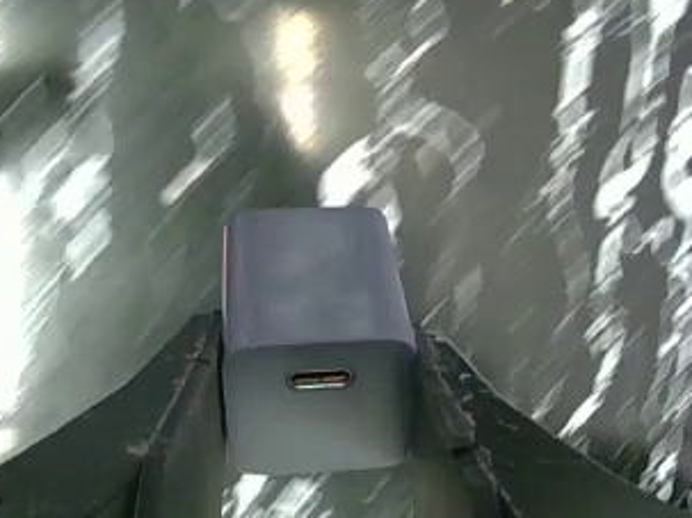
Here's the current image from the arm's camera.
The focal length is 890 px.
How far apart are the plug seen at 314,341 and point 384,3 in real space, point to point? Measure in centimeters. Answer: Close to 17.7 centimeters.
Judging by depth only, is point 448,122 nearer to the viewer than the plug seen at 314,341? Answer yes or no. Answer: No
When you look at this photo, can you tell me which of the two, point 384,3 or point 448,455, is positioned farther away from the camera that took it? Answer: Point 384,3 is the more distant one.
Work out how far point 263,65 is from point 250,35. Measure in centimeters. Answer: Roughly 1.0 centimeters.
Checking: how far is point 208,293 from my camera right now? Measure in centimeters. Answer: I'd say 27.4 centimeters.
